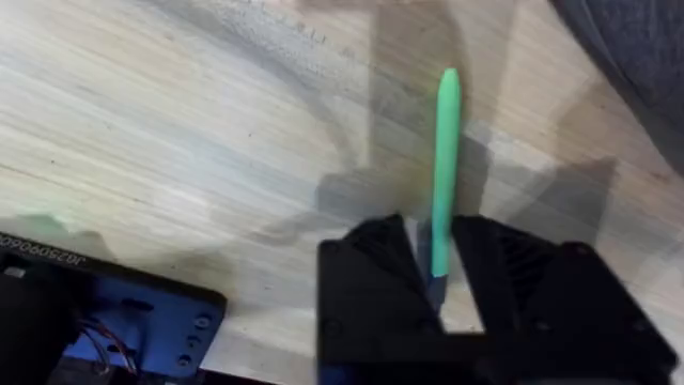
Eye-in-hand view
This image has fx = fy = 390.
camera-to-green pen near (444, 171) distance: 19 cm
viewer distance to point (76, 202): 18 cm
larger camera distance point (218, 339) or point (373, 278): Point (218, 339)
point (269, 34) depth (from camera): 15 cm
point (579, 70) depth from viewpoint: 17 cm
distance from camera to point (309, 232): 21 cm
